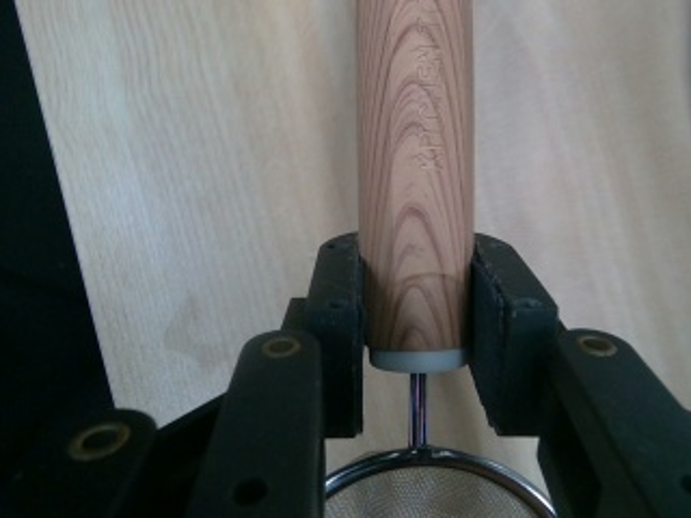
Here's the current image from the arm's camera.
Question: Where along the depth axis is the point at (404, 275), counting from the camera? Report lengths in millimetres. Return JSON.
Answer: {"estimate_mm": 88}

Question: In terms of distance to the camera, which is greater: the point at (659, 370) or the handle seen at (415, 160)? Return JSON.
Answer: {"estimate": "point at (659, 370)"}

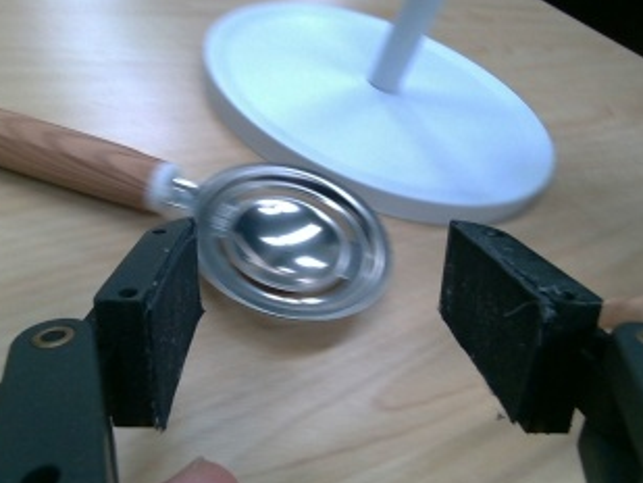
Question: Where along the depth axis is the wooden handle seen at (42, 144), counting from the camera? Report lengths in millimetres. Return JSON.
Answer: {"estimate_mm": 144}

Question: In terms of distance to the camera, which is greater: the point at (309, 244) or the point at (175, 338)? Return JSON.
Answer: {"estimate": "point at (309, 244)"}

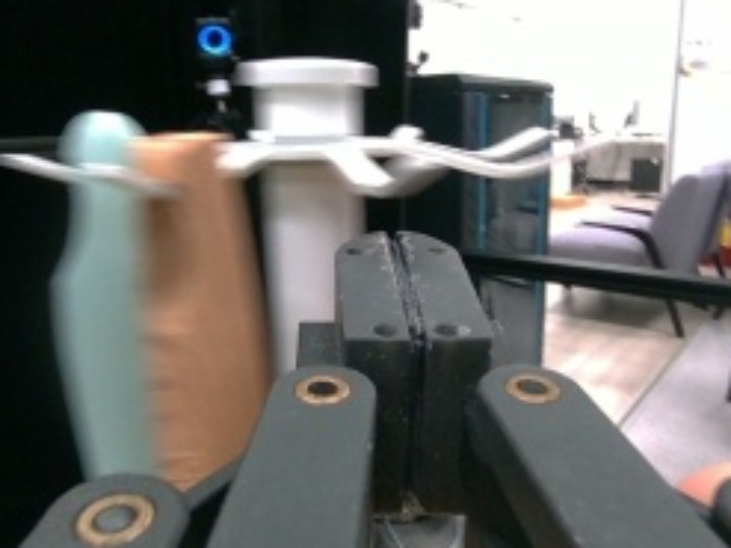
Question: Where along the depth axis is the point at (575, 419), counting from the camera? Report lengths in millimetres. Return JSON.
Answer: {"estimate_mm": 70}

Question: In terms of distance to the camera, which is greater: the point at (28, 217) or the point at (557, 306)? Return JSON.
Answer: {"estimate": "point at (557, 306)"}

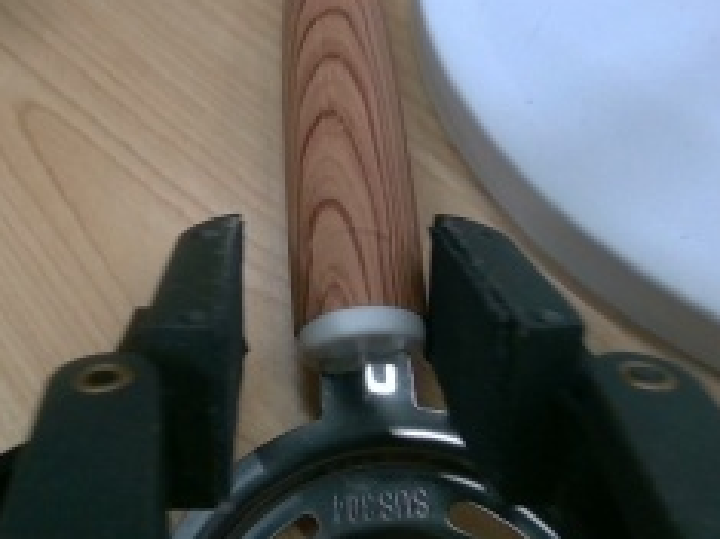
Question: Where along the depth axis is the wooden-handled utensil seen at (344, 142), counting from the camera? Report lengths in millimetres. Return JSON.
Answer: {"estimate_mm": 117}

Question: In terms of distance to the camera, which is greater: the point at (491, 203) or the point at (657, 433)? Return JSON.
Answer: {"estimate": "point at (491, 203)"}

